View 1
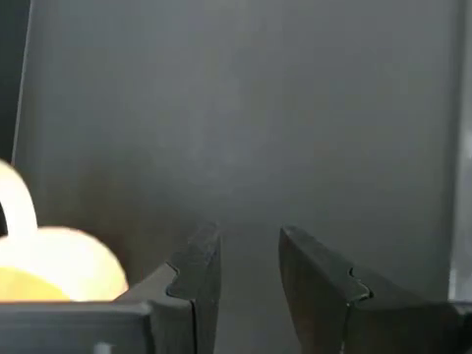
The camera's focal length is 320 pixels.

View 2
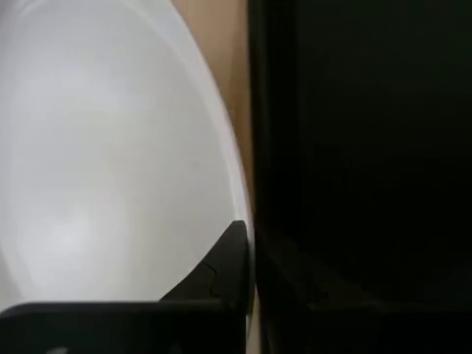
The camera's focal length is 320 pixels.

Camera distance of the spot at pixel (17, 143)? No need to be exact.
~21cm.

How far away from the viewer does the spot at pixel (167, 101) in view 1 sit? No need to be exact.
~25cm.

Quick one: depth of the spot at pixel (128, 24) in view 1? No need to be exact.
~24cm.

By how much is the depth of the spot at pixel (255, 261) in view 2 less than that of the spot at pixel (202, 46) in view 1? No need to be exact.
16cm.

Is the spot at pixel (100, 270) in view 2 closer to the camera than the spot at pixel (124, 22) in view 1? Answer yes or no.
Yes.

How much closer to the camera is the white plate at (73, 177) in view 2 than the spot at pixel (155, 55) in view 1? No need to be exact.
5cm.

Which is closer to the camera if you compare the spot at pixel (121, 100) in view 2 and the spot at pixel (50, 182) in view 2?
The spot at pixel (121, 100) in view 2.

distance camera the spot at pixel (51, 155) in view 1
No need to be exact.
~22cm.

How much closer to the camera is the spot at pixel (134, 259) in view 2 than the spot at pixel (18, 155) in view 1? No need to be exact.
4cm.

